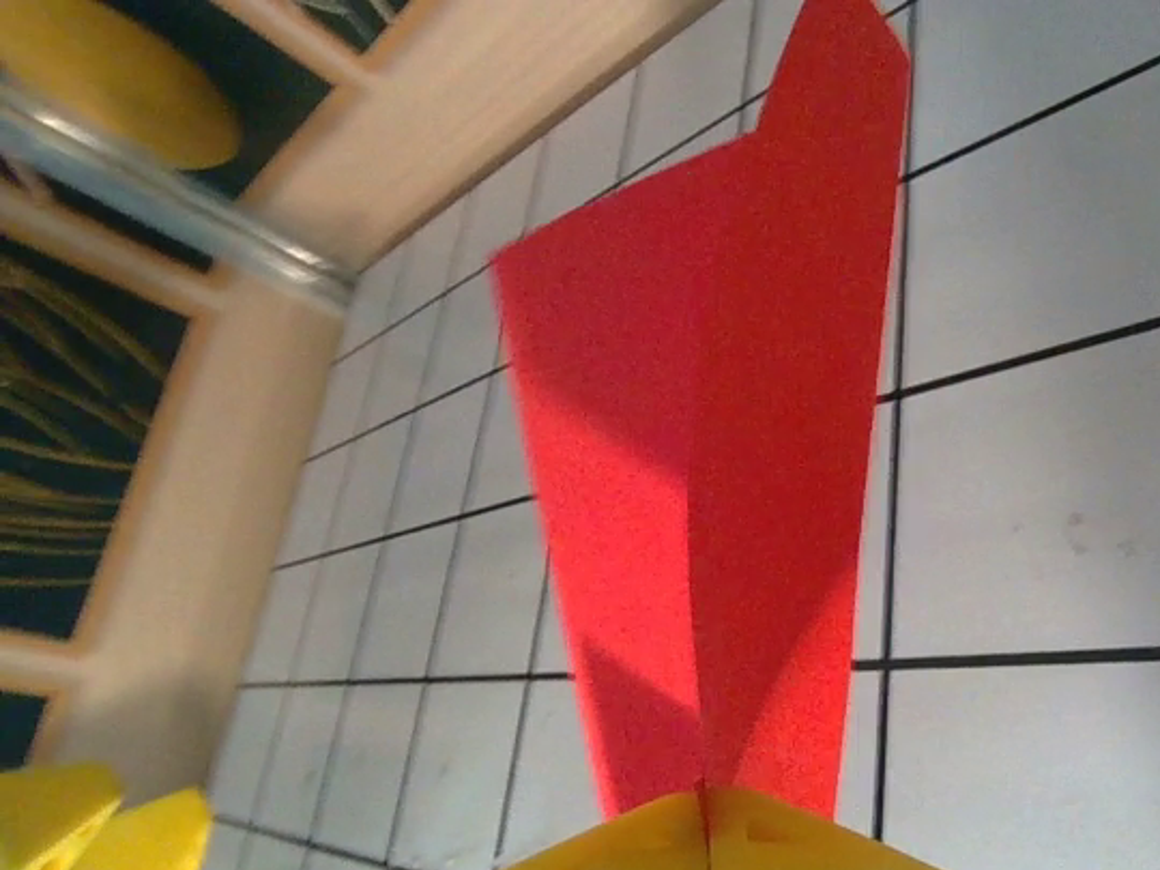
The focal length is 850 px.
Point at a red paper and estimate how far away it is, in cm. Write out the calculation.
Pixel: (632, 359)
Edges: (517, 385), (872, 420)
Span in the image = √((872 − 517)² + (420 − 385)²) = 357 px
True span ≈ 5.7 cm
Depth = focal length × true span ÷ span in the image = 850 × 5.7 ÷ 357 = 13.6 cm
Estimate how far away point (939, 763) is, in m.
0.26
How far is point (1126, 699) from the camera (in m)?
0.23
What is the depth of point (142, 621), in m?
0.71
